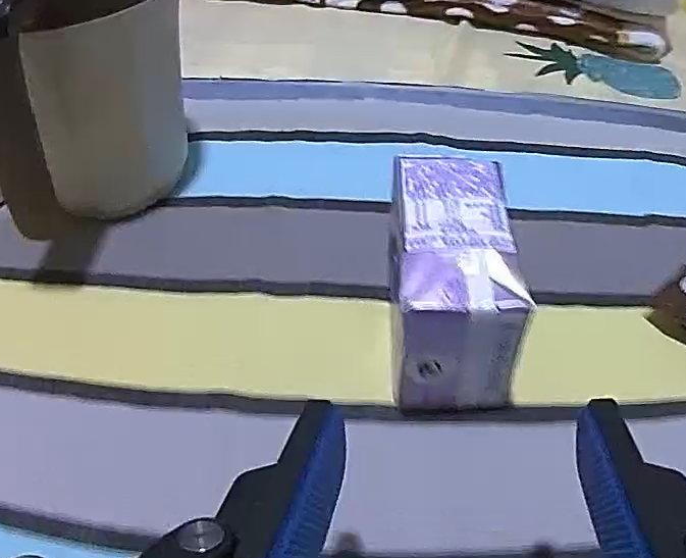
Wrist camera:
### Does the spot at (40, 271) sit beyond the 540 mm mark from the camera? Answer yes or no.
no

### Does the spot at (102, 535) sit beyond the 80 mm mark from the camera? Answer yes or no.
yes

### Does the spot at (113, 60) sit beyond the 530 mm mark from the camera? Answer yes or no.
no

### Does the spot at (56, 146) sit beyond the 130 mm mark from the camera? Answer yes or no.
yes

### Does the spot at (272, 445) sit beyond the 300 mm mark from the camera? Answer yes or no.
no

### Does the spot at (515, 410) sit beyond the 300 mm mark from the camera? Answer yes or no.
no

